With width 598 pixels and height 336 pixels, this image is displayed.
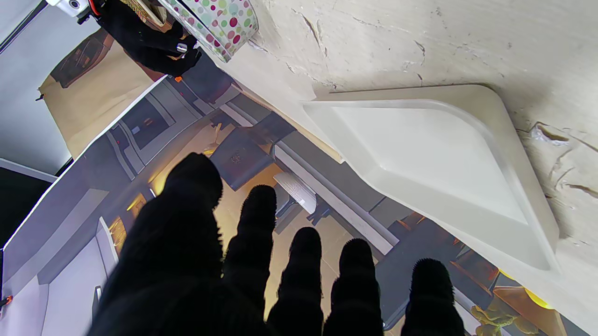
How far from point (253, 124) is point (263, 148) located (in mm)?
103

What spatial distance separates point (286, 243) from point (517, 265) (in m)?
0.404

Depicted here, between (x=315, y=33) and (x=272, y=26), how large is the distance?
97 mm

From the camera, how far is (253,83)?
776 mm

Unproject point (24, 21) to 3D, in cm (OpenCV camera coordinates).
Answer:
(-231.7, -132.6, 216.6)

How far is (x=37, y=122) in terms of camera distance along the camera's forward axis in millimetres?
2644

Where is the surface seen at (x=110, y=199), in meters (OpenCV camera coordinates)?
(-0.626, 0.091, 0.891)

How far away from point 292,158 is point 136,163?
2.004 feet

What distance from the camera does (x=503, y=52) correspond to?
0.151m

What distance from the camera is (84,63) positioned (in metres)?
2.648

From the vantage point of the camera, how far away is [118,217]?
837 mm

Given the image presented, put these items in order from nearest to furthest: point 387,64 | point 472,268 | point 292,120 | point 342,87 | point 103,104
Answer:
point 387,64 → point 342,87 → point 472,268 → point 292,120 → point 103,104

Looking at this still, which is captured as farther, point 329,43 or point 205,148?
point 205,148

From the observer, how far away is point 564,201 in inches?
8.08

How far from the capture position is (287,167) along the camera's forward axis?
0.668 m

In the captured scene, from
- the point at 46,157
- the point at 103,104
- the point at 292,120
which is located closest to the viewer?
the point at 292,120

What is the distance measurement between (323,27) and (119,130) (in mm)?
1065

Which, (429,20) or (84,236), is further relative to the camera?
(84,236)

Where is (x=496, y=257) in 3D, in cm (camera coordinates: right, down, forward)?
(34.2, 13.9, 41.5)

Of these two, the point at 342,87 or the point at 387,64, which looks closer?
the point at 387,64

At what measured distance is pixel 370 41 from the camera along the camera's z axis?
23.8cm

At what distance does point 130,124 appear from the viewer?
1042mm

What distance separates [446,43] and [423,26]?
2.0 centimetres
